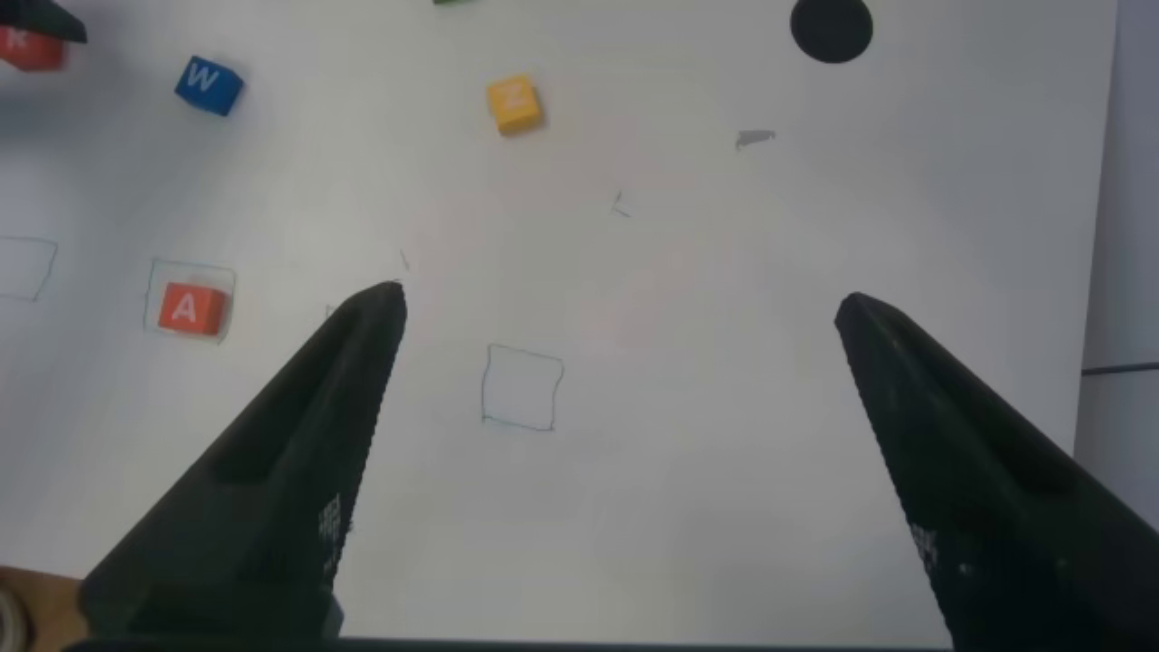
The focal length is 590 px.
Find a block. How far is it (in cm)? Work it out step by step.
Location: (207, 89)
Edge pixels: (198, 107), (219, 65)
Size in pixels = sqrt((219 - 198)**2 + (107 - 65)**2) = 47 px
Actual size ~ 3.2 cm
Distance from the camera = focal length * actual size / size in pixels = 590 * 3.2 / 47 = 40.2 cm
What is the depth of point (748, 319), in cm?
39.0
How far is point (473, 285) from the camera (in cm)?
39.1
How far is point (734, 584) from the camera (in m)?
0.369
